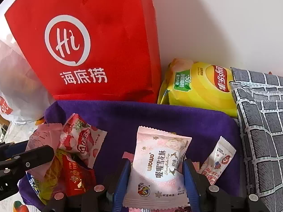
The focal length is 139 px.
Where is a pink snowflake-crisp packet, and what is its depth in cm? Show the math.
Pixel: (160, 169)
Edges: (132, 166), (183, 176)
Span in the image = √((183 − 132)² + (176 − 166)²) = 52 px
Physical span ≈ 4.2 cm
Distance = focal length × physical span / span in the image = 139 × 4.2 / 52 = 11.2 cm
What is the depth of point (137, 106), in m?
0.21
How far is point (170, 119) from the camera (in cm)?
21.2
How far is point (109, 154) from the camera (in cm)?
20.6
